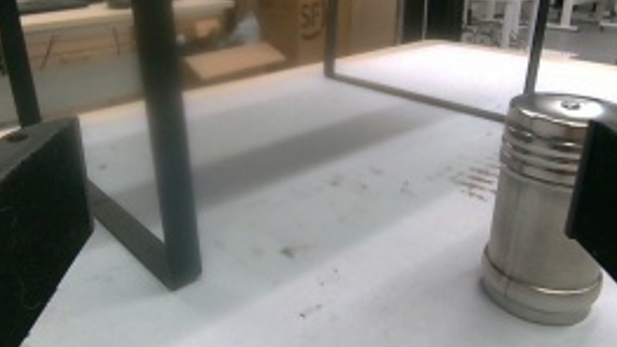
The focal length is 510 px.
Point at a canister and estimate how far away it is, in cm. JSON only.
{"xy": [540, 273], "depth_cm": 18.2}
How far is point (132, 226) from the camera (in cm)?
24.6
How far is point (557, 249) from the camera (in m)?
0.177
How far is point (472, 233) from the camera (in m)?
0.248
